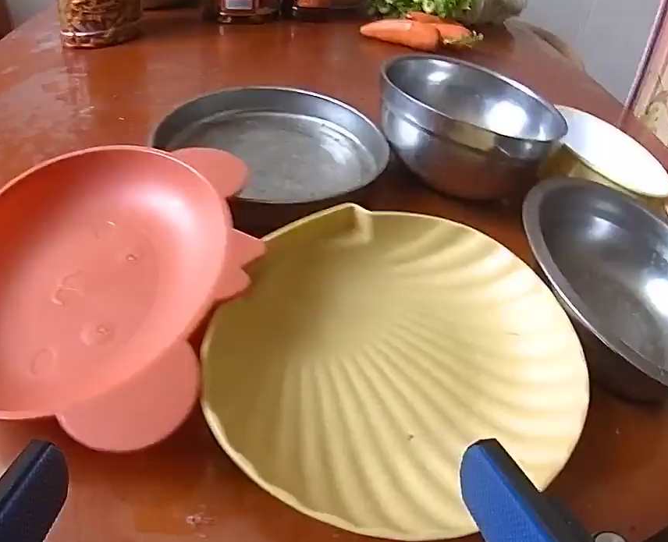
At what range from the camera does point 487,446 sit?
0.338 feet

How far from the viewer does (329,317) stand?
19.9 cm

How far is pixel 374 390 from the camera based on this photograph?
0.177m

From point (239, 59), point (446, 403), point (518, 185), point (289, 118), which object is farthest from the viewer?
point (239, 59)

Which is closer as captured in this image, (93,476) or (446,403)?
(93,476)

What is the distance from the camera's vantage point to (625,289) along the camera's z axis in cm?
25.3

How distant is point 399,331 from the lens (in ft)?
0.658

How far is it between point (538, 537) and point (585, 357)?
13.8 cm

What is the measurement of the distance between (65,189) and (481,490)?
0.229m

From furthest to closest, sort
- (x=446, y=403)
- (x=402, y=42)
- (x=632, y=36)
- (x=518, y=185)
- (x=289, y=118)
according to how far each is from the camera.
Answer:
1. (x=632, y=36)
2. (x=402, y=42)
3. (x=289, y=118)
4. (x=518, y=185)
5. (x=446, y=403)

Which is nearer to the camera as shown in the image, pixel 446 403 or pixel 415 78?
pixel 446 403

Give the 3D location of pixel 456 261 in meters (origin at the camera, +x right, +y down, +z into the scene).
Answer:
(0.058, -0.005, 0.224)

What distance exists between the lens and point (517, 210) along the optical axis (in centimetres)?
29.3

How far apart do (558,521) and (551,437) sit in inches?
3.38

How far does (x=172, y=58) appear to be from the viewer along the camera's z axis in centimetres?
41.3

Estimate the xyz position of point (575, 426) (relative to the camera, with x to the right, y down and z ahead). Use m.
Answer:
(0.088, 0.053, 0.150)

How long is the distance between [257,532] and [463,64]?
1.007 ft

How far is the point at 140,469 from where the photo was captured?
0.472 ft

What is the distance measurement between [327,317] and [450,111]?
0.183 meters

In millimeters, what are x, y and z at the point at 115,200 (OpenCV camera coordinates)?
(-110, -37, 224)

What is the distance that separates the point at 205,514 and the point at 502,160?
21.7 centimetres

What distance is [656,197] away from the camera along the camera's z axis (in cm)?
26.2

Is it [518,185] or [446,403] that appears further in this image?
[518,185]
